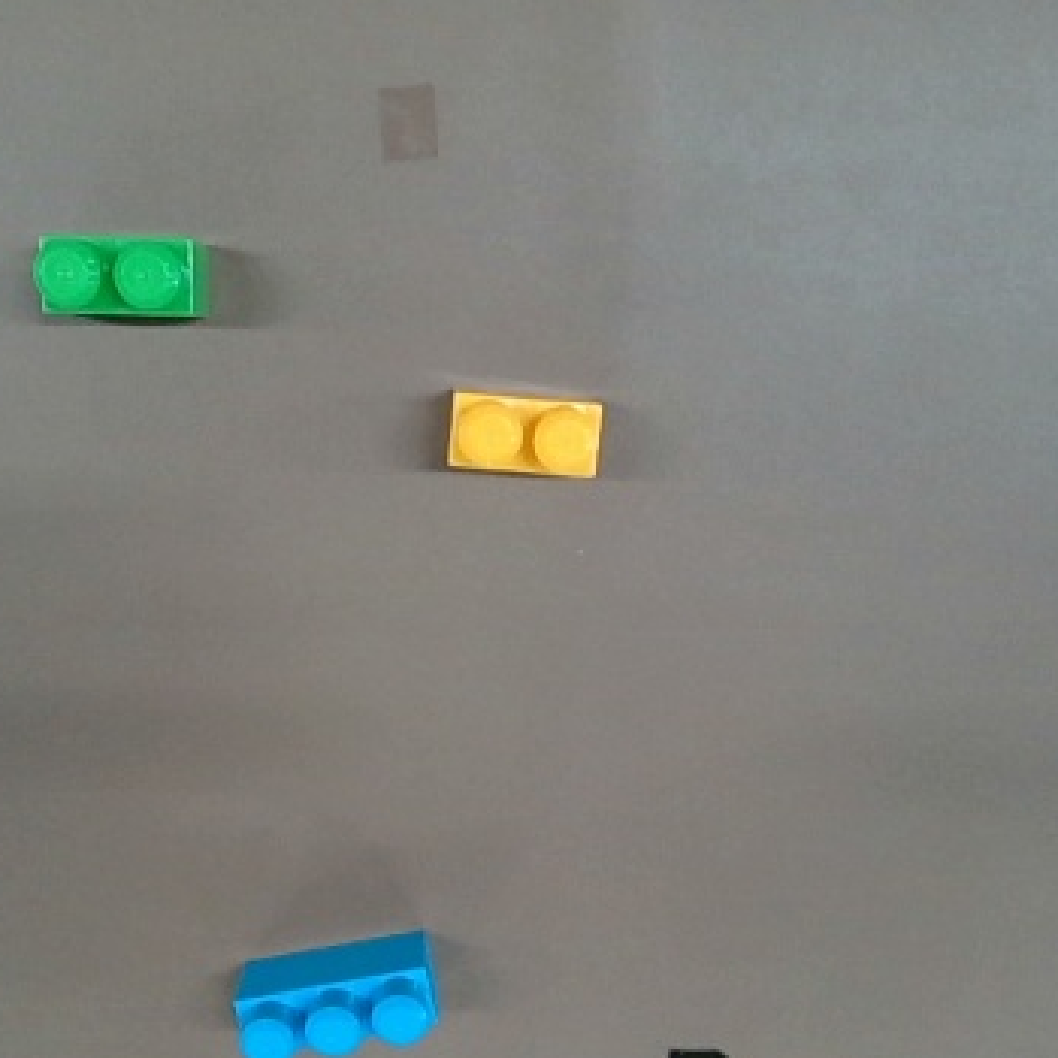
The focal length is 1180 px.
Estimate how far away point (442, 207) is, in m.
0.503
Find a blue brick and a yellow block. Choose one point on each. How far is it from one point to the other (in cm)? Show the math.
Blue brick: at (337, 1005), depth ≈ 54.9 cm
Yellow block: at (527, 436), depth ≈ 49.3 cm
Offset in the image plane ≈ 27.0 cm
Depth offset = 54.9 - 49.3 = 5.6 cm
Distance = √(offset in the image plane² + depth offset²) = √(27.0² + 5.6²) = 27.6 cm
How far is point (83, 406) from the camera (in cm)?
52.4
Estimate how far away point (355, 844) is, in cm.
57.6
